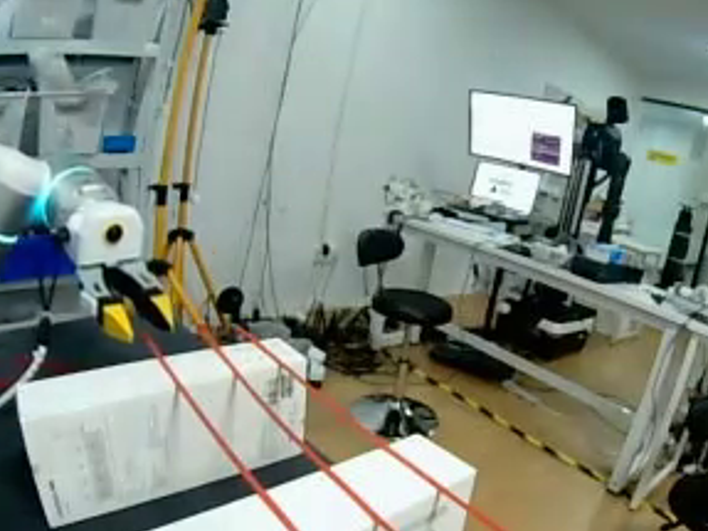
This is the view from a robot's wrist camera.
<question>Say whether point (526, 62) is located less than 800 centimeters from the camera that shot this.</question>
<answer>yes</answer>
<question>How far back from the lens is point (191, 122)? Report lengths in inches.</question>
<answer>Point (191, 122) sits about 87.7 inches away.</answer>
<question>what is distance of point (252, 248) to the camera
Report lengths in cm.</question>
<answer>Roughly 287.5 centimeters from the viewpoint.</answer>
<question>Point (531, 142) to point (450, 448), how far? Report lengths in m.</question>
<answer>They're about 1.482 meters apart.</answer>
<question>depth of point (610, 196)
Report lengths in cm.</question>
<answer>The depth is 304.5 centimeters.</answer>
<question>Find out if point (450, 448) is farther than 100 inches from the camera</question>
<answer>no</answer>
